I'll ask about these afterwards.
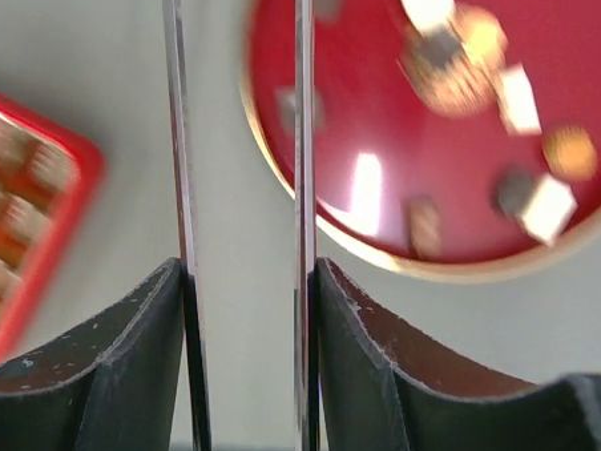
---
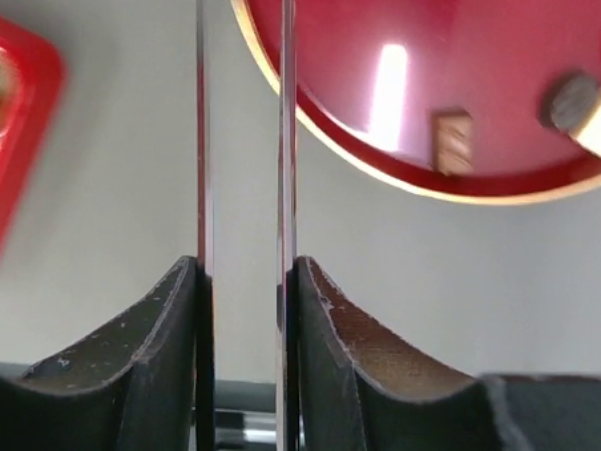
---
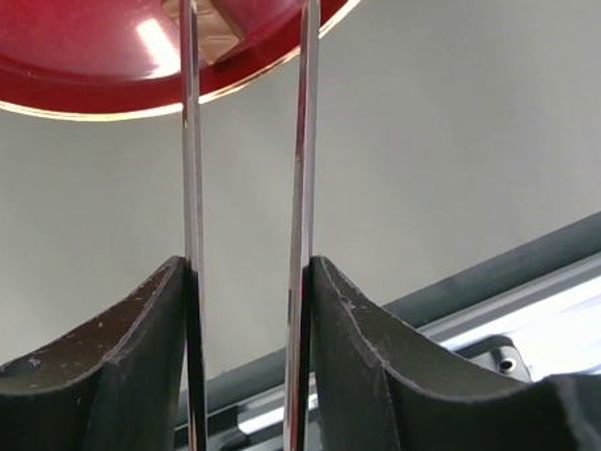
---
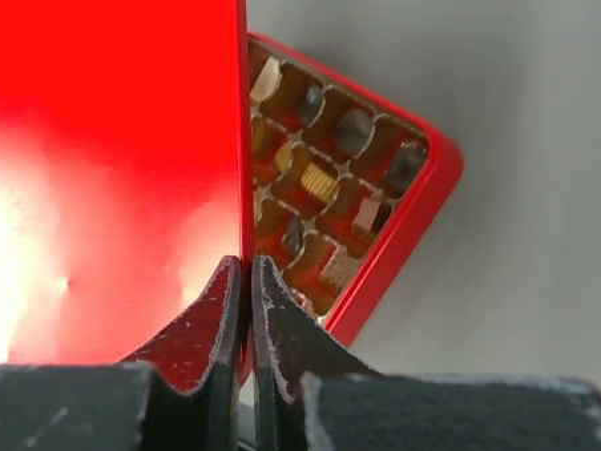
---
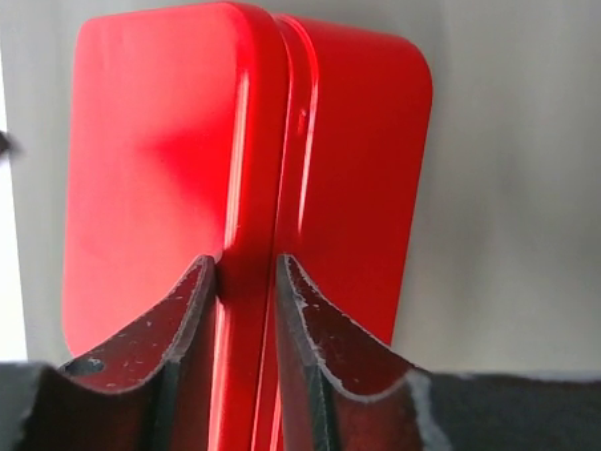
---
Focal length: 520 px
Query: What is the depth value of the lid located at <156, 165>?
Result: Approximately 7.0 inches.
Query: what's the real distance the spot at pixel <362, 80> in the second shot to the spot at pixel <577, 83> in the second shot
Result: Approximately 4.7 inches.
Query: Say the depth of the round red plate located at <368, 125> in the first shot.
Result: Approximately 14.8 inches.
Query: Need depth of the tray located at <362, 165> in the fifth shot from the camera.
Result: Approximately 6.2 inches.
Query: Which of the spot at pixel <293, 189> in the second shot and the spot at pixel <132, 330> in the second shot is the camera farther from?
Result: The spot at pixel <293, 189> in the second shot.
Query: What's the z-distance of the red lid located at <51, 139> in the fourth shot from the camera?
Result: Approximately 7.1 inches.
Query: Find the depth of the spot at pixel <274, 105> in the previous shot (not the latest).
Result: Approximately 15.2 inches.
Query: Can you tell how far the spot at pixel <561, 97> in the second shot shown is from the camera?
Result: Approximately 11.7 inches.
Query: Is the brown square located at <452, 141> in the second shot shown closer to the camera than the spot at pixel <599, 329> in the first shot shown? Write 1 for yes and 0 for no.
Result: 1
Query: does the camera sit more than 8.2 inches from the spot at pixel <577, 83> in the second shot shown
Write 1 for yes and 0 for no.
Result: 1
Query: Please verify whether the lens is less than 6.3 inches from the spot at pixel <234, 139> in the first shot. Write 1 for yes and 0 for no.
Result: 0
